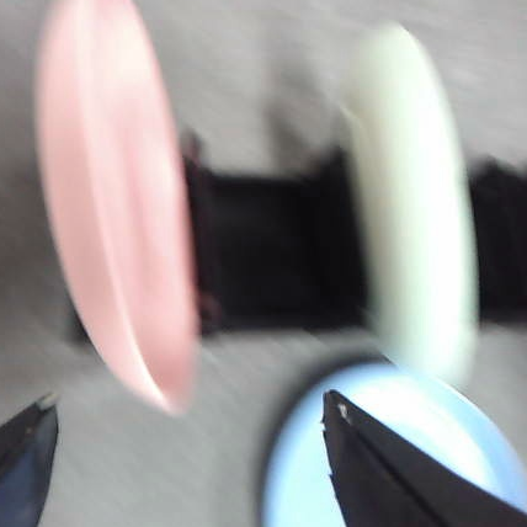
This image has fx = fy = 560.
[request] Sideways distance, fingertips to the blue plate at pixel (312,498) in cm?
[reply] 7.8 cm to the right
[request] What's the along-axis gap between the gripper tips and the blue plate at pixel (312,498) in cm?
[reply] roughly 18.7 cm
